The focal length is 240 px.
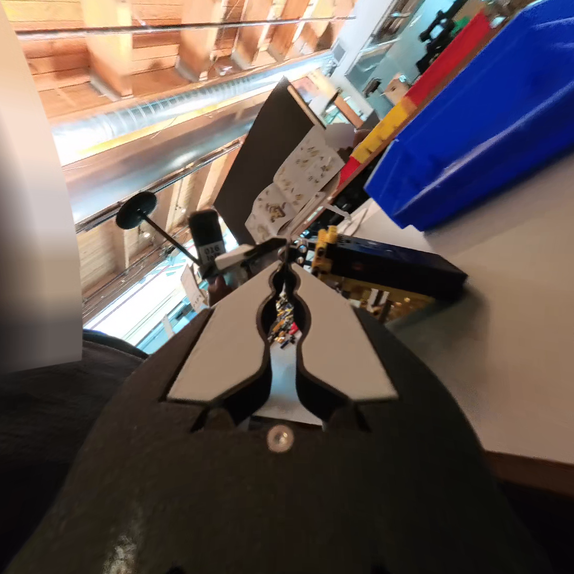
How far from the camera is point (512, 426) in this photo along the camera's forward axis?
0.389ft

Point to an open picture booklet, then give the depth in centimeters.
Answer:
(298, 180), 64.0 centimeters

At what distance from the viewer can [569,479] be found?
0.10m

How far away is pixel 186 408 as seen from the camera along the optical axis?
0.203ft

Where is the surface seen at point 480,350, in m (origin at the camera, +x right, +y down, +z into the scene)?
(0.127, 0.042, 0.157)

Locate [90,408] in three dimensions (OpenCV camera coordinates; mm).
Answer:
(-170, 105, 208)

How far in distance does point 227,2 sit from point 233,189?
4344mm

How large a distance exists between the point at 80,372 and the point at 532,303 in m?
0.38

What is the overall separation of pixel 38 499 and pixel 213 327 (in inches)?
6.98

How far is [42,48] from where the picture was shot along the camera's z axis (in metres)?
2.10

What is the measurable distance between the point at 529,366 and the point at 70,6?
3582 millimetres

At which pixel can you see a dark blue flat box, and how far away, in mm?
(388, 264), 196 mm

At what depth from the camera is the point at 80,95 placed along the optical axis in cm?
250.9

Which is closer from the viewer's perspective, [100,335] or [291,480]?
[291,480]

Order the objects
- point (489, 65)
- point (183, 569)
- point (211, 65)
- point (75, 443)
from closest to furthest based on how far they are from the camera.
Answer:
point (183, 569) → point (75, 443) → point (489, 65) → point (211, 65)

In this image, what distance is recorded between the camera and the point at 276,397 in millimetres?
335

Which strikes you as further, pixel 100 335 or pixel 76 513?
pixel 100 335

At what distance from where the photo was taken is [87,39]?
7.505 ft

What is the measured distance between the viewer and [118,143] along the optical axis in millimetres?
2585
